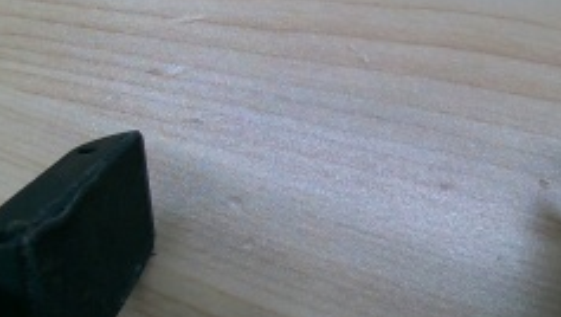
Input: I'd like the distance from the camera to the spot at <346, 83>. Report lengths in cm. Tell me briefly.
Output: The z-distance from the camera to the spot at <346, 83> is 11.4 centimeters.
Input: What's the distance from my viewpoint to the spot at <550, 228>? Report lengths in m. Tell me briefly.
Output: The distance from the camera to the spot at <550, 228> is 0.097 meters.
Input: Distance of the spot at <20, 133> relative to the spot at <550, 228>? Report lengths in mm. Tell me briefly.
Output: The distance from the spot at <550, 228> to the spot at <20, 133> is 112 millimeters.
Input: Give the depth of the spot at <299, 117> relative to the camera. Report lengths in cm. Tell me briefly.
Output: The distance between the lens and the spot at <299, 117> is 11.2 centimeters.
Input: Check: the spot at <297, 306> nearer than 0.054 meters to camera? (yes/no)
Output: No.
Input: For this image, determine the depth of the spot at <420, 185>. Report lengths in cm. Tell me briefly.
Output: The distance from the camera to the spot at <420, 185> is 10.3 centimeters.
